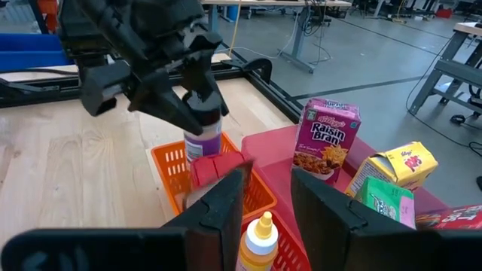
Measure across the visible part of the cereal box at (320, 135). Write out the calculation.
Physical size: about 7.6 cm
Edge pixels: (298, 126), (349, 148)
Size in the image = sqrt((349 - 298)^2 + (148 - 126)^2) = 56 px
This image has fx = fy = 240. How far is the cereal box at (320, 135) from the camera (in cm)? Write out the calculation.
Depth = focal length * physical size / size in the image = 240 * 7.6 / 56 = 32.6 cm
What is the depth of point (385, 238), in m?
0.046
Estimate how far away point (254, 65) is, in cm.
66.3
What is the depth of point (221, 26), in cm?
374.1
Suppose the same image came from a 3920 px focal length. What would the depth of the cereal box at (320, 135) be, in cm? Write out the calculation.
Depth = focal length * physical size / size in the image = 3920 * 7.6 / 56 = 532.0 cm
